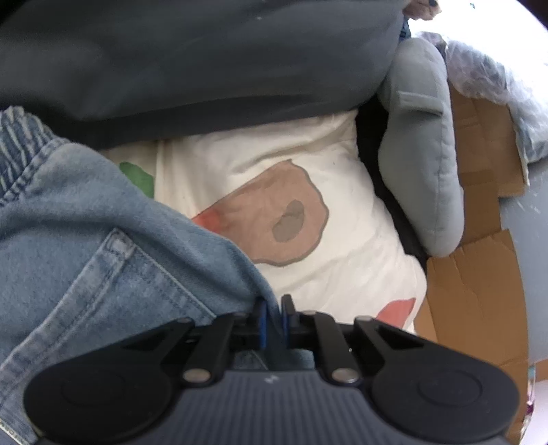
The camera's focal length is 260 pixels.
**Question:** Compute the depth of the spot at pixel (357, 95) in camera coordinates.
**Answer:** 7.4 inches

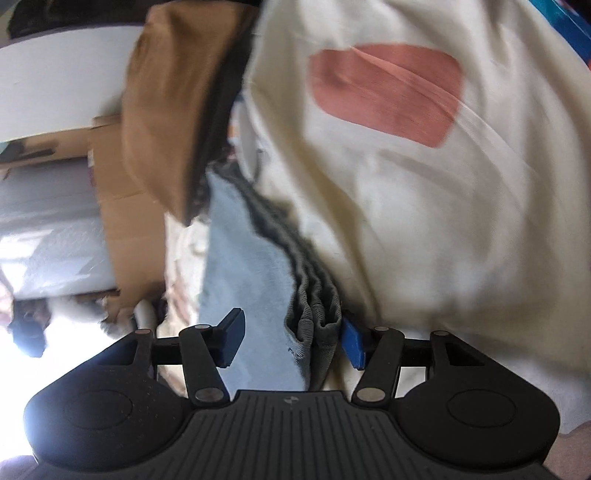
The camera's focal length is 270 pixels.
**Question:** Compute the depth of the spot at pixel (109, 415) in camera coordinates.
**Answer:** 1.6 inches

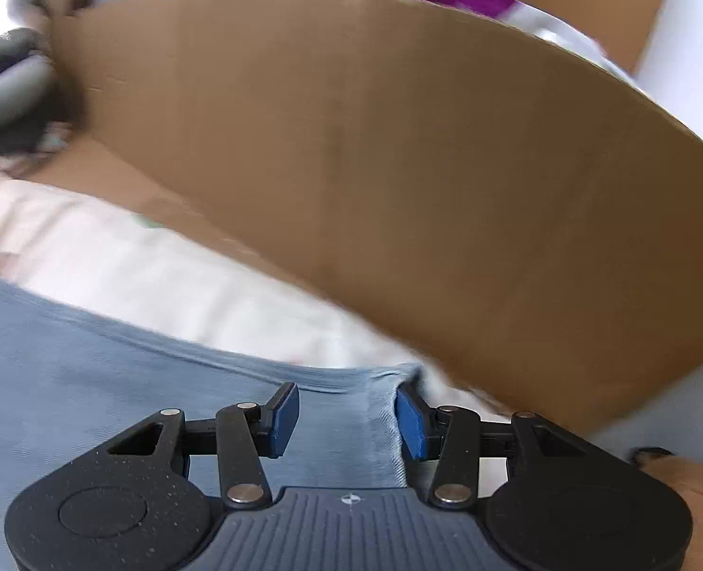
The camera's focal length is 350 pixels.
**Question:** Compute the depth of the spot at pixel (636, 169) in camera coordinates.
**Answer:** 3.7 inches

